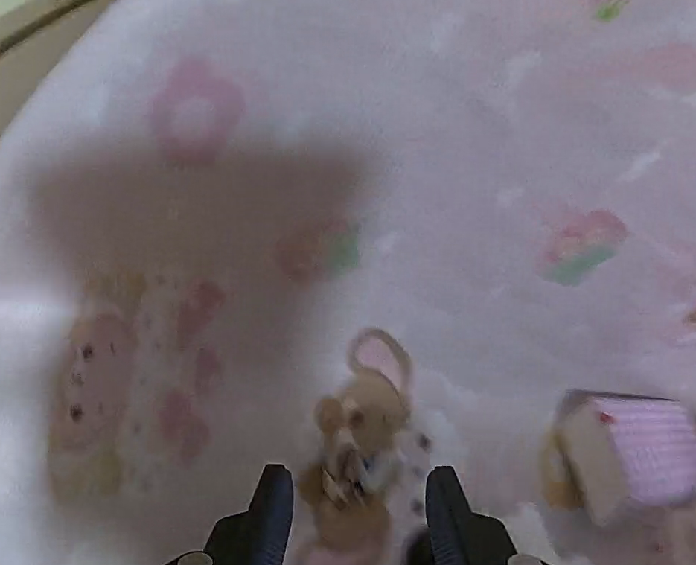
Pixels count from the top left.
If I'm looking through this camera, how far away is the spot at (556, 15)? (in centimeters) 7.6
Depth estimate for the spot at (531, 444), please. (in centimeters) 17.5
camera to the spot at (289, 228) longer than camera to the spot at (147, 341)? No
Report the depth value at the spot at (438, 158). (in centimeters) 10.8
